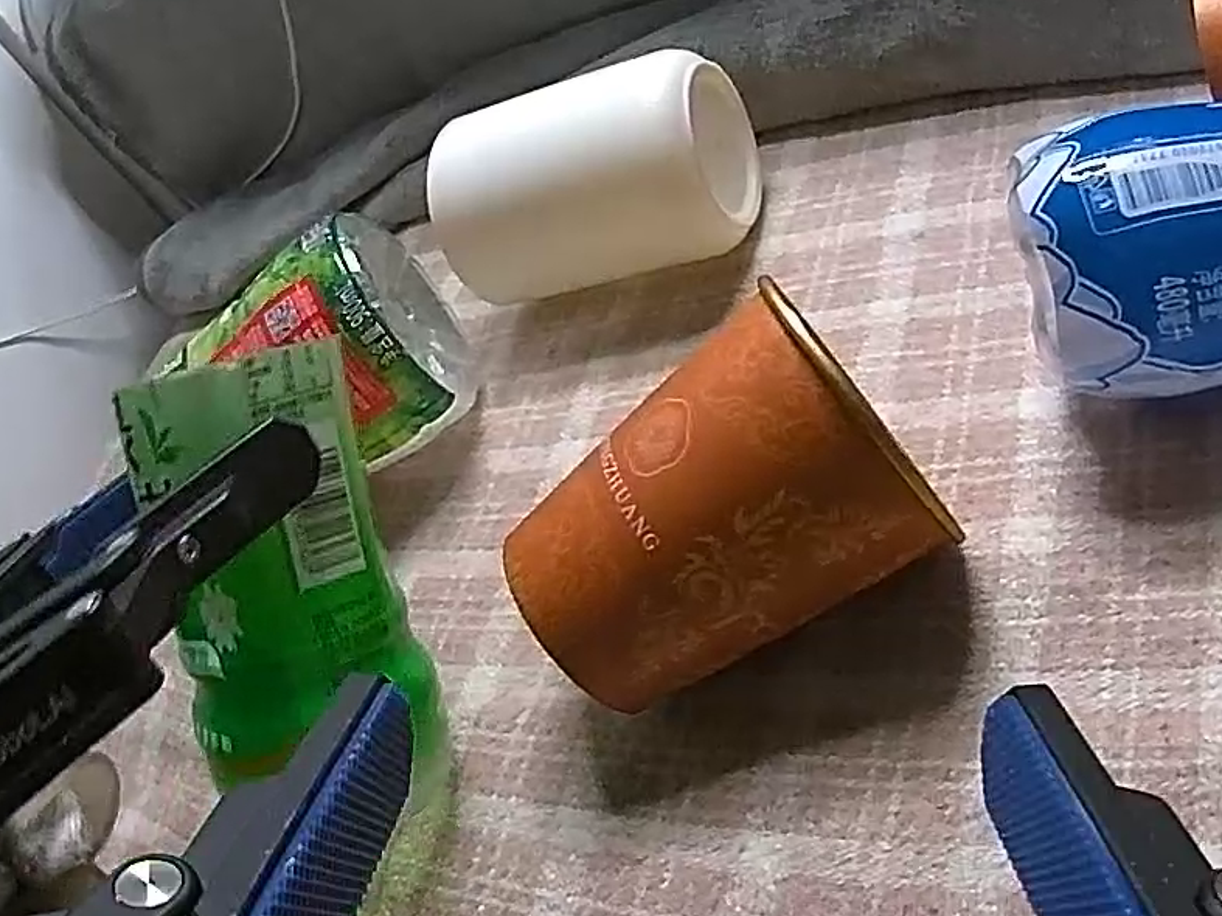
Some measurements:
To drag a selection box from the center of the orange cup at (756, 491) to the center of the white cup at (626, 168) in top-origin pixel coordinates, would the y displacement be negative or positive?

Negative.

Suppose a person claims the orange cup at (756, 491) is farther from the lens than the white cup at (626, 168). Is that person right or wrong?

Wrong.

